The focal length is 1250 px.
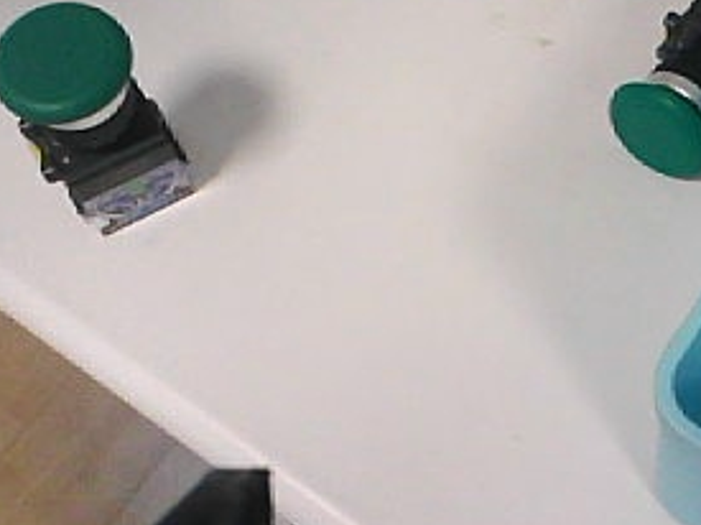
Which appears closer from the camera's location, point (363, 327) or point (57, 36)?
point (57, 36)

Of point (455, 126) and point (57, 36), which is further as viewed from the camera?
point (455, 126)

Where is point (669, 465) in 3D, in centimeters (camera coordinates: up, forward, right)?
(-5.0, 30.6, 7.9)

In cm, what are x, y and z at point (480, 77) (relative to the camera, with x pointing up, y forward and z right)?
(6.3, 42.8, 4.4)

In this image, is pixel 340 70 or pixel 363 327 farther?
pixel 340 70

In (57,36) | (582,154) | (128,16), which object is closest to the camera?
(57,36)

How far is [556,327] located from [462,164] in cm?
6.5

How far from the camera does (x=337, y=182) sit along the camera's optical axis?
0.417 metres

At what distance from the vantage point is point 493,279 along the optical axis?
0.397 m

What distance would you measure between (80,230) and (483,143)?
13.4cm

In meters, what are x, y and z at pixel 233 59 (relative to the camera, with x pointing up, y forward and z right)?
(0.070, 0.440, -0.040)

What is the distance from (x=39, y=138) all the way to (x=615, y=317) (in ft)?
0.594

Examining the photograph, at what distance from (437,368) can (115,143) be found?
11.7 cm

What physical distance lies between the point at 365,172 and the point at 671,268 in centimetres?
10.5

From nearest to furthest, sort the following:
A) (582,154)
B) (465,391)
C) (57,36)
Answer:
(57,36) < (465,391) < (582,154)

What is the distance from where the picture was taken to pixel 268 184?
41.9cm

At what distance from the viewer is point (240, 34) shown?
444mm

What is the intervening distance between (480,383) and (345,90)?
11.5cm

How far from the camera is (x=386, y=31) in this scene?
43.9 cm

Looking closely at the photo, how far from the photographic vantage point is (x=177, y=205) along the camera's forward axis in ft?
1.375

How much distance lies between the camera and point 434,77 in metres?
0.430

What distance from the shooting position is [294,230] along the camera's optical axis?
41.1cm

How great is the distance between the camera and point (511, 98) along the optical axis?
424mm
